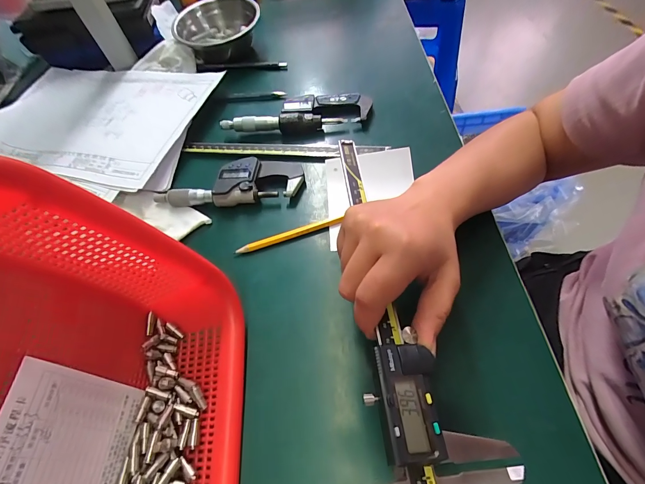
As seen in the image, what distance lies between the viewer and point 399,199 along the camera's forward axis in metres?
0.243

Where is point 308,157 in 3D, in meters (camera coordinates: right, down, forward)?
(-0.016, -0.097, 0.369)

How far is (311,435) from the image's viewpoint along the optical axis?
22.7 cm

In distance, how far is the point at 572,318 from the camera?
0.311m

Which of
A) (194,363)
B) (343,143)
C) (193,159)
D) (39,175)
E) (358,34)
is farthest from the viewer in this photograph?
(358,34)

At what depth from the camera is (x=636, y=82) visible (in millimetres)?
207

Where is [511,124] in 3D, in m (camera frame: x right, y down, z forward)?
(0.182, -0.113, 0.311)

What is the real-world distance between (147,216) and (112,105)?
0.664ft

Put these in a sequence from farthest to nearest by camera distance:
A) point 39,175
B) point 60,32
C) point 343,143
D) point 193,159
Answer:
point 60,32, point 193,159, point 343,143, point 39,175

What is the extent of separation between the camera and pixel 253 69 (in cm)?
46.3

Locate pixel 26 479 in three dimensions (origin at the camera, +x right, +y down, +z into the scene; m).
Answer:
(-0.150, 0.120, 0.163)

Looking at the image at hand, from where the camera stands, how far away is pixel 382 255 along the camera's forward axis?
7.66 inches

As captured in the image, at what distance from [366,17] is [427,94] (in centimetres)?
33.8

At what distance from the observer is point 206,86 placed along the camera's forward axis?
419 mm

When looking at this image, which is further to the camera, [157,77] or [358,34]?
[358,34]

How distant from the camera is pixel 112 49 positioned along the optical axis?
0.446m

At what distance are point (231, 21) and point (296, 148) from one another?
26.7 cm

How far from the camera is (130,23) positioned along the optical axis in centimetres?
45.0

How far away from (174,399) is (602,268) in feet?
1.334

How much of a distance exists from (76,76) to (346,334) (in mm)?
552

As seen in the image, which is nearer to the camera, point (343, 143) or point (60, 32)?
point (343, 143)

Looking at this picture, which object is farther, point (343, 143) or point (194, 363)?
point (343, 143)

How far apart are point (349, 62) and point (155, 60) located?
43.5cm
